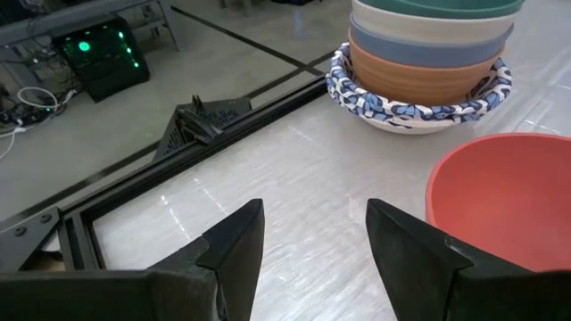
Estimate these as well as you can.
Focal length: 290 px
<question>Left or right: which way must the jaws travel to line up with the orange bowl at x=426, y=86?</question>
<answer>From what I can see, right.</answer>
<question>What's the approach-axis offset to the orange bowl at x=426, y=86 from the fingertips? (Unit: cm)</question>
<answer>Estimated 17.4 cm.</answer>
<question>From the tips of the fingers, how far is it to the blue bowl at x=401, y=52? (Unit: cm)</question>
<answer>Close to 20.2 cm.</answer>
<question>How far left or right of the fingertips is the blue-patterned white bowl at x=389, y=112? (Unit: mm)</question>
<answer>That's 81 mm right.</answer>
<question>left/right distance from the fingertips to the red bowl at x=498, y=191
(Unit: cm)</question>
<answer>For the red bowl at x=498, y=191: 15.7 cm right.</answer>
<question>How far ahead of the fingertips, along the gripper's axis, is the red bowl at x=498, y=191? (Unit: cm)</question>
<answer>Roughly 11.0 cm.</answer>
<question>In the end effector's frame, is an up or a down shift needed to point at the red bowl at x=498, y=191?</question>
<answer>In gripper coordinates, the vertical direction toward the red bowl at x=498, y=191 is down.</answer>
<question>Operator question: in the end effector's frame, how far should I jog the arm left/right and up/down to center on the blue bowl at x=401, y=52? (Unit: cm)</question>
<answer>The gripper should go 8.9 cm right and 5.9 cm up.</answer>
